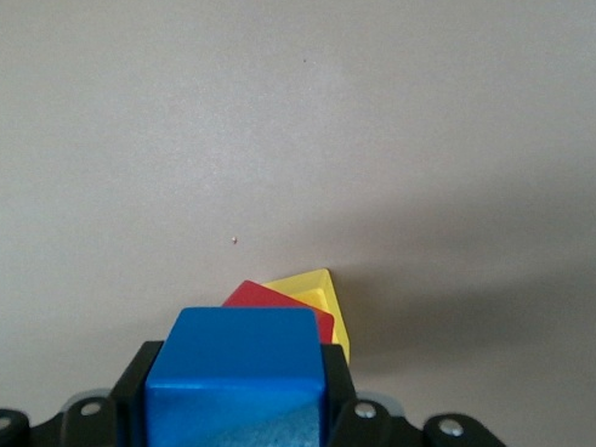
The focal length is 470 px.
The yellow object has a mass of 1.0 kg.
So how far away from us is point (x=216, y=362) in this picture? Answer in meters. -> 0.142
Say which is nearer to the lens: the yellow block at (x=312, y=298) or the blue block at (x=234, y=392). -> blue block
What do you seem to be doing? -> Handling or stacking coloured blocks
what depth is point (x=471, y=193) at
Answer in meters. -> 0.269
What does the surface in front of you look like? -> It is a plain, smooth, light grey surface with a soft shadow on the right.
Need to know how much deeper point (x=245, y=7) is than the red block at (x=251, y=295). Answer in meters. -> 0.040
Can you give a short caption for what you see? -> Blue, red and yellow blocks at the gripper
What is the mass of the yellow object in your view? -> The yellow object has a mass of 1.0 kg.
